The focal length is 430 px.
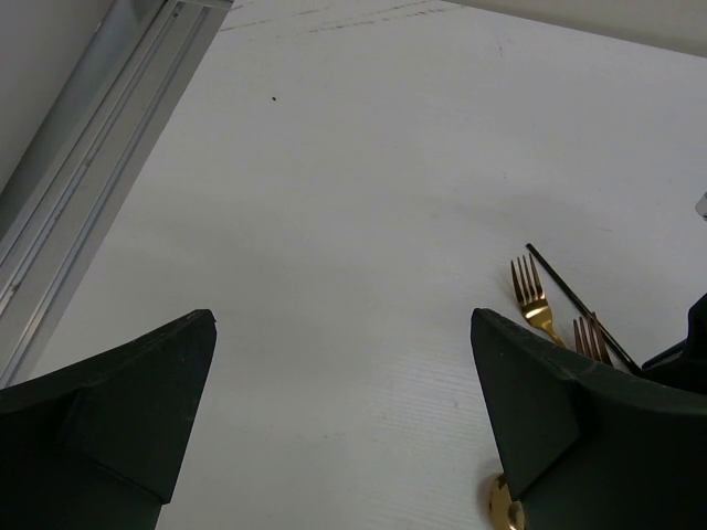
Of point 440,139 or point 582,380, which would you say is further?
point 440,139

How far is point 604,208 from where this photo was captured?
1.254ft

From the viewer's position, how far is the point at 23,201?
0.394 m

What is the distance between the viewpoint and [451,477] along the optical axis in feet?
0.902

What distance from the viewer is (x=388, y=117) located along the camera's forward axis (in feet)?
1.336

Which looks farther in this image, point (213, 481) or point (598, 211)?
point (598, 211)

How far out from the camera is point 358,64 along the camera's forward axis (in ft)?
1.429

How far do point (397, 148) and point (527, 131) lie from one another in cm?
13.2

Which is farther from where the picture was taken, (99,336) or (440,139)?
(440,139)

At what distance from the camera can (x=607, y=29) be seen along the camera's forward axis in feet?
1.625

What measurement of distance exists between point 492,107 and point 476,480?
337 millimetres

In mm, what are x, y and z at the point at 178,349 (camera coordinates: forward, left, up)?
(121, 50, -22)

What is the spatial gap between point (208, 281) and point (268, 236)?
0.188 feet

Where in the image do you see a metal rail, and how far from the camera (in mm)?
(77, 187), 369 mm

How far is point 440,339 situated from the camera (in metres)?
0.315

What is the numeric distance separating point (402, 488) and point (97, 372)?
22.9 centimetres

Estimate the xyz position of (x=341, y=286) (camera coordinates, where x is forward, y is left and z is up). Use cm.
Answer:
(32.7, 1.1, -1.2)

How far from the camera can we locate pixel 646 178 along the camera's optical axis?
40.3 cm
